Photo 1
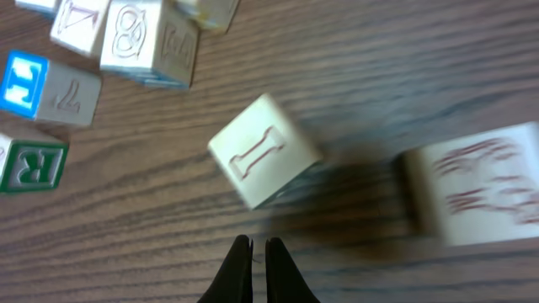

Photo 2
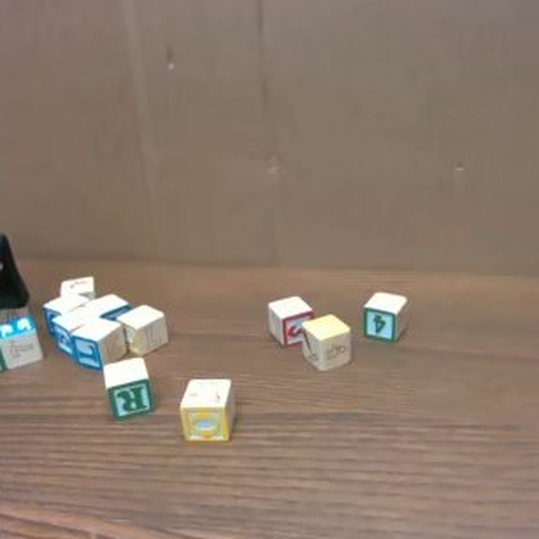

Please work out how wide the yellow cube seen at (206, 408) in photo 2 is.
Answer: 35 mm, roughly.
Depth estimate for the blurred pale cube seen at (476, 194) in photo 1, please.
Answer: 76 mm from the camera.
